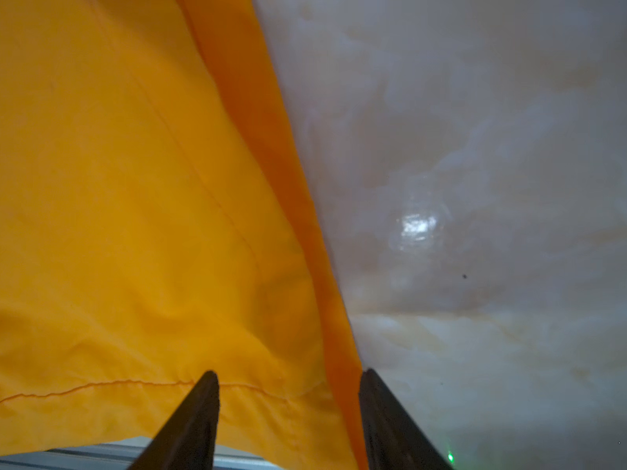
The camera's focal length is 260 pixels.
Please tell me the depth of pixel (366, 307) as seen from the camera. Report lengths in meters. I'd estimate 0.118 meters.
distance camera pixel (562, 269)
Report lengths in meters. Looks like 0.102 meters.
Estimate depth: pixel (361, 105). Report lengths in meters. Roughly 0.087 meters from the viewpoint.
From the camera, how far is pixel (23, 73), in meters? Somewhere near 0.081 meters.
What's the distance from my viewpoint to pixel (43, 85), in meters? That's 0.082 meters.
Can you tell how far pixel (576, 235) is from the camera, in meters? I'd estimate 0.097 meters.
